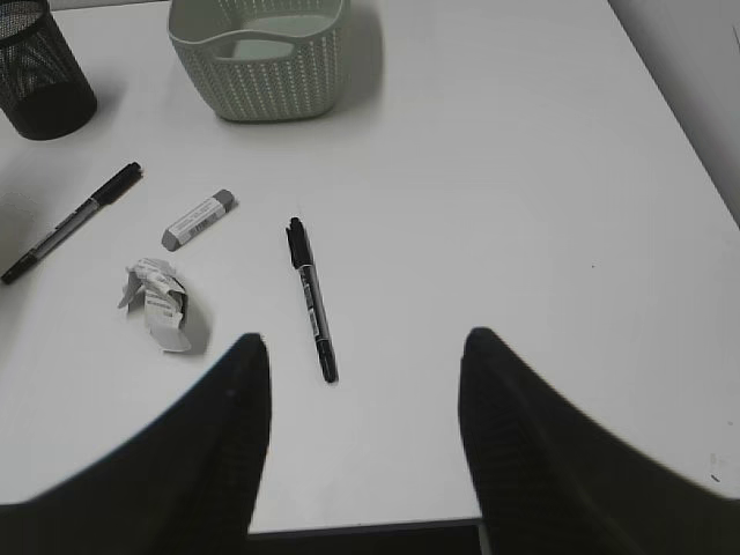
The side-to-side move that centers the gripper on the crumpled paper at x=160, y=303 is 13.3 cm left.
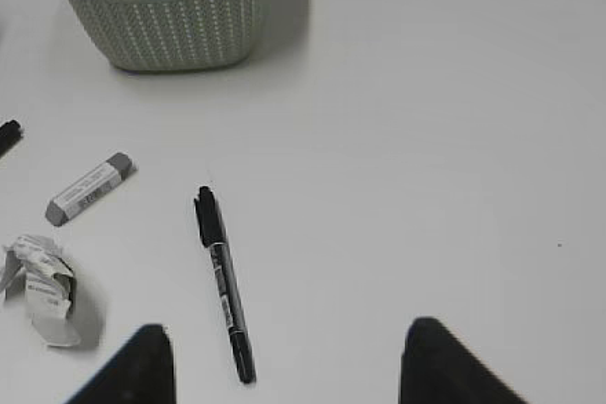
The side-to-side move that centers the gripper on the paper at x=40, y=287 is 13.5 cm left.
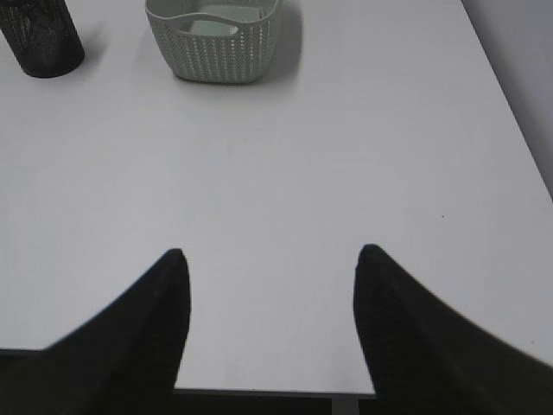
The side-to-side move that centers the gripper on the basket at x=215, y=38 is 5.5 cm left.
